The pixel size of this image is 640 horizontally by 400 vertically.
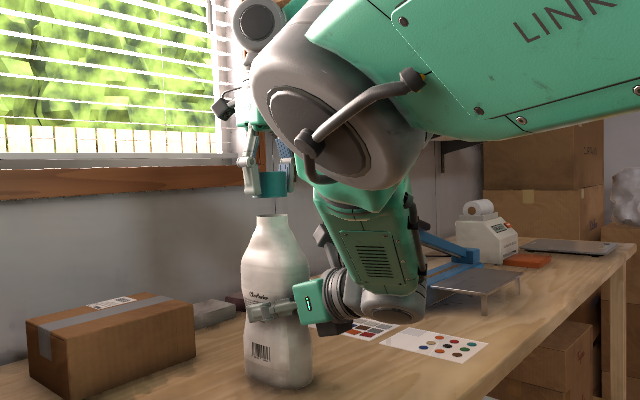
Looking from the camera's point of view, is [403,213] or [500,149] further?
[500,149]

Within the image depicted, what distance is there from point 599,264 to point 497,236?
294 mm

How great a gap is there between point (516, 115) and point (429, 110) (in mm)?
39

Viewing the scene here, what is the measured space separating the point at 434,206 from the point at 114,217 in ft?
4.355

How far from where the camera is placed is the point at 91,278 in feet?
3.017

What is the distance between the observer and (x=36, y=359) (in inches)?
28.24

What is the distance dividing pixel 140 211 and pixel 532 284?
0.926 metres

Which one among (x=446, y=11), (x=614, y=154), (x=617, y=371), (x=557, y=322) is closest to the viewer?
(x=446, y=11)

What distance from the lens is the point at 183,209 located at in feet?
3.514

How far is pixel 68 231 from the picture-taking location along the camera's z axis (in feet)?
2.911

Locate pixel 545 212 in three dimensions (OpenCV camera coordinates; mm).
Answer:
(928, 51, 2000)

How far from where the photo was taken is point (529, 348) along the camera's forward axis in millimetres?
826

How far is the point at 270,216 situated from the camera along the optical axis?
0.713 m

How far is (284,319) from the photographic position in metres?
0.657

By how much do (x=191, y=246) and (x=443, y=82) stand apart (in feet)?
3.199

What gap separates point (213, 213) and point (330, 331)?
0.600m

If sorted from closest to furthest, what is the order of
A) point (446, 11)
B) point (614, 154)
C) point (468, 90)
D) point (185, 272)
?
point (446, 11) → point (468, 90) → point (185, 272) → point (614, 154)

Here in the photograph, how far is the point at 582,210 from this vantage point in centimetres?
195.4

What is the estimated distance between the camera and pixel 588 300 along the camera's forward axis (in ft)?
6.699

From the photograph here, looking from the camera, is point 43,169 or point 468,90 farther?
point 43,169

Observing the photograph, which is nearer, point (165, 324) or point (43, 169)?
point (165, 324)

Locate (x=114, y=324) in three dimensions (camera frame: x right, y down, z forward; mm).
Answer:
(-294, 178, 695)

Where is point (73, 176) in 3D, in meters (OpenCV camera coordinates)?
(-0.445, -0.042, 0.878)
